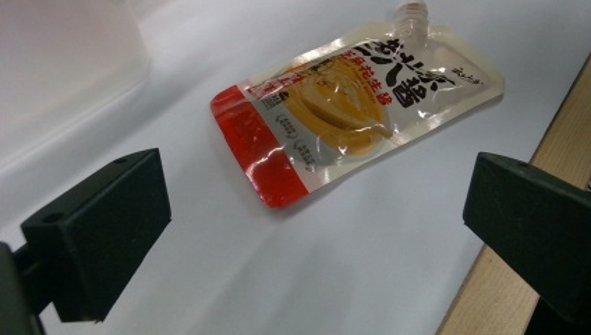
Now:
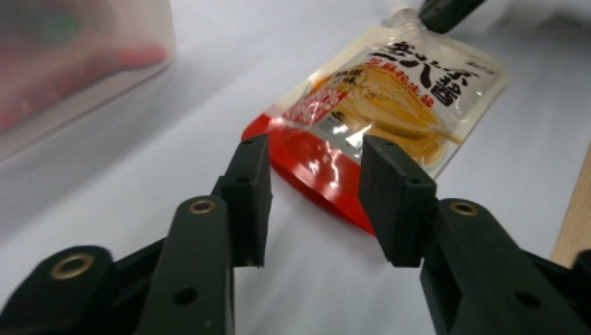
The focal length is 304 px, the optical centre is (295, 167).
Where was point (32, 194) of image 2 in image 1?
[26, 193]
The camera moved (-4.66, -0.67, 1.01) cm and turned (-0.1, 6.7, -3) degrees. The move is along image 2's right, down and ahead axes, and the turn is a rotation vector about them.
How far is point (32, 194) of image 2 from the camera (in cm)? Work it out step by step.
Same point in image 1: (26, 193)
Lens distortion: small
Corrected for the turn = (26, 193) rotated by (0.1, -6.7, 3) degrees = (-46, 179)
Parallax in x = -46 - 32 = -78 px
Pixels from centre = -46 - 295 = -341 px
Depth = (focal length × move right - pixels from centre × move ahead) / parallax = (304 × (-4.66) - (-341) × 1.01) / (-78) = (-1416.64 - (-344.41)) / (-78) = -1072.23 / (-78) = 13.7 cm
